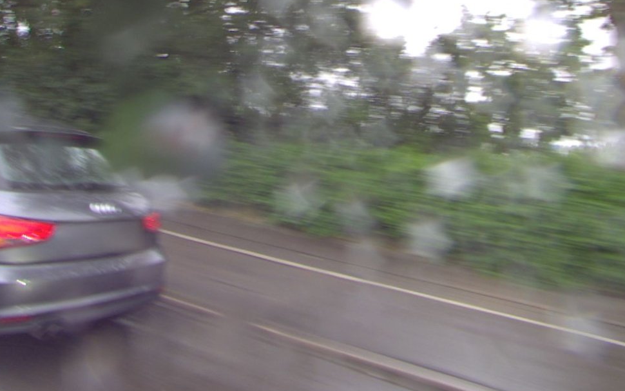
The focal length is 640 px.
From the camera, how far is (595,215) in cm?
775

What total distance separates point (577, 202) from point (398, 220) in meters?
2.21

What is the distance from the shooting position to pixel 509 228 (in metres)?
8.18

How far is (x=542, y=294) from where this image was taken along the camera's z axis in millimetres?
7611

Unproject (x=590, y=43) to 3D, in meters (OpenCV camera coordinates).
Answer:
(8.06, -4.27, 18.77)

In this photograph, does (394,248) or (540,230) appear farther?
(394,248)

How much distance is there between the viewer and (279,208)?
9521 millimetres

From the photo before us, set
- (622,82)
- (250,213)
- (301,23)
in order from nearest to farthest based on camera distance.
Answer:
(622,82) < (250,213) < (301,23)

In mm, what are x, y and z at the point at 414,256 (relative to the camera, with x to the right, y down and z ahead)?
(1326, 755, 8557)

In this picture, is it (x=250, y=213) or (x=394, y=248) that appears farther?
(x=250, y=213)

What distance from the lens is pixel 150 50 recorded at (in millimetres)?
12324

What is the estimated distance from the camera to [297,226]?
9386 millimetres

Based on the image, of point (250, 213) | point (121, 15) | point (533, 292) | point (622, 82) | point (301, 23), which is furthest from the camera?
point (301, 23)

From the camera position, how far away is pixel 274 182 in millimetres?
9706

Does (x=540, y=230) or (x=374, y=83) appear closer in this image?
(x=540, y=230)

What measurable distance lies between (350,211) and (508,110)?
590cm

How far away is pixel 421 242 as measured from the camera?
28.9 ft

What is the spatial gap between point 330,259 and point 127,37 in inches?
256

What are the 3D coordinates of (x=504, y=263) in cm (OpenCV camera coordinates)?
(239, 80, 826)

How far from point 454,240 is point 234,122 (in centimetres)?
759

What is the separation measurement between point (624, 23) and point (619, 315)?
11.8 ft

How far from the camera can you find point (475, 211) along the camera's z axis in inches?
328

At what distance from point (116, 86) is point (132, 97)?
0.40 m
